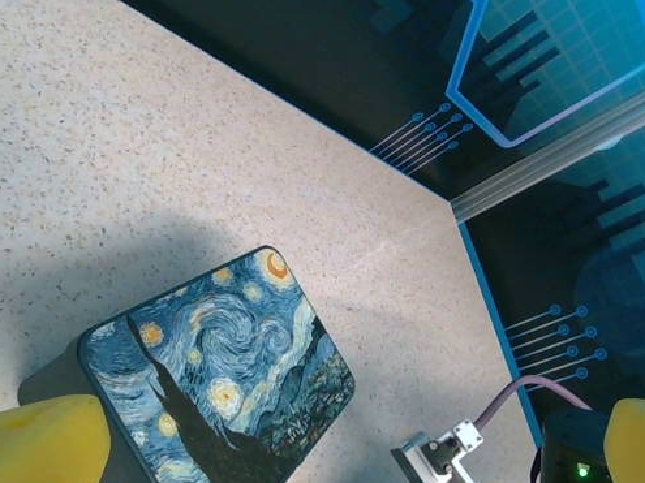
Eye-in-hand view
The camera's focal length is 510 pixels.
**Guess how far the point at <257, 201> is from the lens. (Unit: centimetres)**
roughly 51.9 centimetres

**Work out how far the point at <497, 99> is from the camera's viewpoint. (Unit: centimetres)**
roughly 76.5 centimetres

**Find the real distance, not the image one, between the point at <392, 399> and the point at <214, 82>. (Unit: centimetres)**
roughly 39.3 centimetres

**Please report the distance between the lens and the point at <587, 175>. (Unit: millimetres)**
roughly 864 millimetres

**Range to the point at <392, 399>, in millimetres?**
roughly 535 millimetres

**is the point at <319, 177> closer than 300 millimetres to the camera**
no

